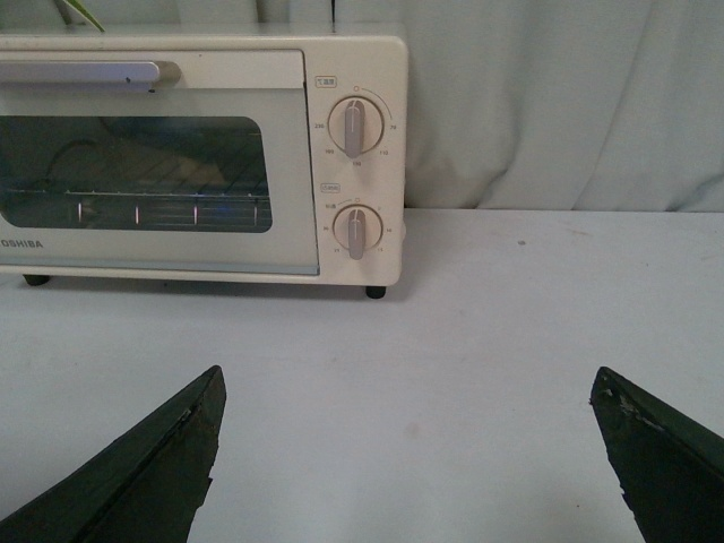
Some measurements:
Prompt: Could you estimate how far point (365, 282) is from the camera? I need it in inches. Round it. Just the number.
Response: 14

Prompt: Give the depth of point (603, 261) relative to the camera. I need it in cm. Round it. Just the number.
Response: 44

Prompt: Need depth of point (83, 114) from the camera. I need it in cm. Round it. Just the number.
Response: 30

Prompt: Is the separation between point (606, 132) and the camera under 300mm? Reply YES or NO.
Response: NO.

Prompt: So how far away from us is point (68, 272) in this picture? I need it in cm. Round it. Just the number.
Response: 38

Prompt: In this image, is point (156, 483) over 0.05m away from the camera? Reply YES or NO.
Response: YES.

